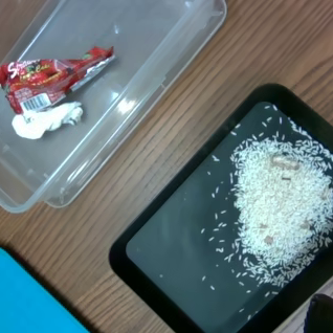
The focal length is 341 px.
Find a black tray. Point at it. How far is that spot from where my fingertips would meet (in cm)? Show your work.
Where the fingertips would meet: pixel (140, 311), depth ~ 9.5 cm
Black tray: pixel (160, 261), depth ~ 41.8 cm
Forward = object depth - fingertip depth = 41.8 - 9.5 = 32.3 cm
Right of the fingertips ~ 2.4 cm
Down from the fingertips ~ 5.6 cm
Distance = sqrt(forward**2 + right**2 + down**2) = sqrt(32.3**2 + 2.4**2 + 5.6**2) = 32.9 cm
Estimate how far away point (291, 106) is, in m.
0.375
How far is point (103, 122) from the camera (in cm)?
39.1
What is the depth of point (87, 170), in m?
0.432
